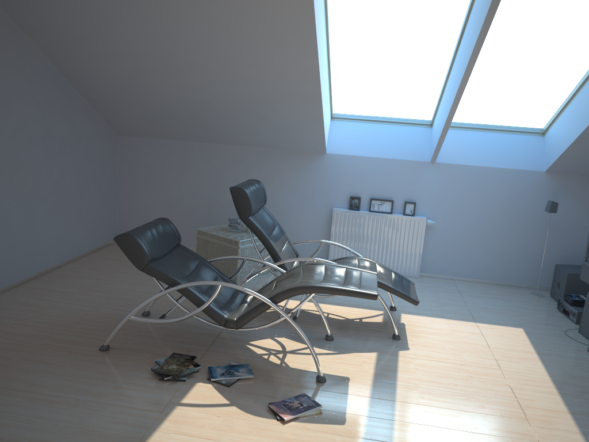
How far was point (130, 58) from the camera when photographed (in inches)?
203

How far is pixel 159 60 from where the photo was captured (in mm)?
5104

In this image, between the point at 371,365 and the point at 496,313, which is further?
the point at 496,313

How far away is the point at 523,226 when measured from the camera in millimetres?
6451

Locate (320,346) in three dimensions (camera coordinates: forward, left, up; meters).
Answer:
(4.38, -0.22, -1.07)

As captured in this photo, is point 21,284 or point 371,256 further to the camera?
point 371,256

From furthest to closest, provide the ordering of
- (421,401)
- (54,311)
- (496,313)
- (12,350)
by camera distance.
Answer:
1. (496,313)
2. (54,311)
3. (12,350)
4. (421,401)

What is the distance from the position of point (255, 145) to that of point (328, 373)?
3.65m

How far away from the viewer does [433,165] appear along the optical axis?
648 centimetres

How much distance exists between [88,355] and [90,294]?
1.40m

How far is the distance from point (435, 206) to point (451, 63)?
6.26ft

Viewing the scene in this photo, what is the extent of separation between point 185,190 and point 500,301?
4273mm

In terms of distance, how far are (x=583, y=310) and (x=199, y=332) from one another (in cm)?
379

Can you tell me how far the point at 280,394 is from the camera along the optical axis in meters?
3.56

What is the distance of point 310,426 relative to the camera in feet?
10.5

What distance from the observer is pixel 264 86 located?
531 cm

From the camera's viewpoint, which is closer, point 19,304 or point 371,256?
point 19,304

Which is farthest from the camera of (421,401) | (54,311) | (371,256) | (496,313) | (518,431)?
(371,256)

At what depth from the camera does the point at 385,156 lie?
258 inches

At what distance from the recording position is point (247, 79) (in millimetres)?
5223

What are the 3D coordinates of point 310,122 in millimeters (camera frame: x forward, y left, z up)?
(5911, -183, 1143)

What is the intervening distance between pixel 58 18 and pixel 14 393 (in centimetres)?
329

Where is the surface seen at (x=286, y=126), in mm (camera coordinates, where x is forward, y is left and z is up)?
(6086, 93, 1129)
